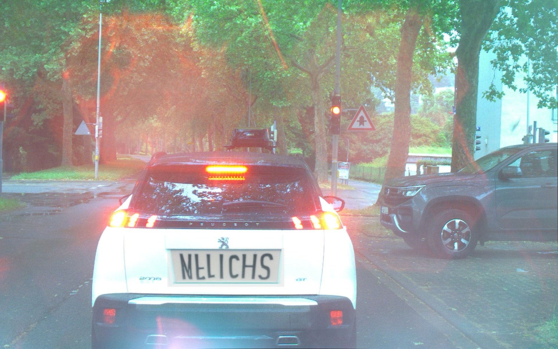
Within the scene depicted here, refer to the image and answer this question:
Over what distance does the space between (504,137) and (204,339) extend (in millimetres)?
49254

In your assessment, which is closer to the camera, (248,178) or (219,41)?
(248,178)

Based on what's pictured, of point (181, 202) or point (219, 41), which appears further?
point (219, 41)

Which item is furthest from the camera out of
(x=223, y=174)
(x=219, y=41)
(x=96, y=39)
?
(x=96, y=39)

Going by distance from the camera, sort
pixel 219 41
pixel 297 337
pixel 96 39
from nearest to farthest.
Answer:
pixel 297 337 < pixel 219 41 < pixel 96 39

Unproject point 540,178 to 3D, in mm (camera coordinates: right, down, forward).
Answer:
(4072, 118, 15393)

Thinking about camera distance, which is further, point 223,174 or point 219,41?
point 219,41

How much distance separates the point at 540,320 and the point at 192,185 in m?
4.52

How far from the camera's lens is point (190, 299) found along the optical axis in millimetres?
6149

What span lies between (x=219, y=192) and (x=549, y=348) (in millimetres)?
3380

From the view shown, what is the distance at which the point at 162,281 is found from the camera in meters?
6.18

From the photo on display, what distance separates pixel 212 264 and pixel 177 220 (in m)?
0.35

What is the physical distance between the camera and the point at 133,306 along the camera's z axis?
20.3 ft

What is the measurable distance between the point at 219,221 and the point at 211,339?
723 millimetres

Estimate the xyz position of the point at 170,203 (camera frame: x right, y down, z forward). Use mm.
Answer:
(-661, 197, 6147)

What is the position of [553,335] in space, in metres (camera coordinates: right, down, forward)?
(2.34, 1.38, 8.42)

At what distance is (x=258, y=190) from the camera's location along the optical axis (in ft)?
20.6

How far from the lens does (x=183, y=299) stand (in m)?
6.14

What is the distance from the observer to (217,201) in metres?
6.20

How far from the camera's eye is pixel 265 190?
246 inches

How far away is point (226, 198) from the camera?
619cm

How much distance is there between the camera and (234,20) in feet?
179

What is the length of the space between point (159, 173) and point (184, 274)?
2.18 ft
